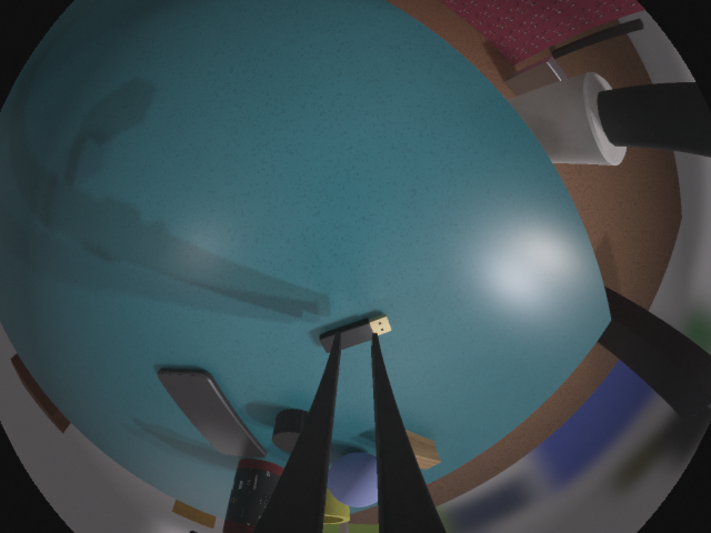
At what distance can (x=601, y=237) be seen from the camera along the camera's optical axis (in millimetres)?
1210

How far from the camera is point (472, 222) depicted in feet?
0.461

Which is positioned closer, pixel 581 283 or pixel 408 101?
pixel 408 101

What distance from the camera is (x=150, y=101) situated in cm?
9.5

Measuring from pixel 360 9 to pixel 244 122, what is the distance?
106mm

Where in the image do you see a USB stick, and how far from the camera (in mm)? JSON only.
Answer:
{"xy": [356, 332], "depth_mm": 151}

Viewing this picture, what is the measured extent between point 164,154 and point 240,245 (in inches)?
3.34

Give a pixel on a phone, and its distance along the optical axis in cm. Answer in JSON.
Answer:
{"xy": [210, 411], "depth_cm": 17.2}

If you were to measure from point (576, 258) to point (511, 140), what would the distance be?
130mm

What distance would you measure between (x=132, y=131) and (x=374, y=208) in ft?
0.609

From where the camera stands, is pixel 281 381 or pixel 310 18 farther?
pixel 281 381

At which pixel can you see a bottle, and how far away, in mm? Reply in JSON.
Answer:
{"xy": [250, 494], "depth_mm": 167}

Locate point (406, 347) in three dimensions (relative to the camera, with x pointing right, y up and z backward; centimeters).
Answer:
(3.7, -5.9, -16.7)

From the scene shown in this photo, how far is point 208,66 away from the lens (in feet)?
0.310

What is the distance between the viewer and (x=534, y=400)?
0.222 m

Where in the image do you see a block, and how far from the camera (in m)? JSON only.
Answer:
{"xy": [423, 451], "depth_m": 0.190}

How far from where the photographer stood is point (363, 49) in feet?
0.333

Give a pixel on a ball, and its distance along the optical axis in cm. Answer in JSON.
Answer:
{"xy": [354, 480], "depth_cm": 16.5}

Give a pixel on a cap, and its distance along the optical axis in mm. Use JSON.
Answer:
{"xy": [288, 428], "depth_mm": 162}

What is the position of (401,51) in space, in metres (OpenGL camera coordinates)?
(0.028, 0.130, -0.103)

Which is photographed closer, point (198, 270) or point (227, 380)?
point (198, 270)

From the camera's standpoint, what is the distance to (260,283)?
0.471 ft

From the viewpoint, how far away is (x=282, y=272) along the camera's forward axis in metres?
0.142
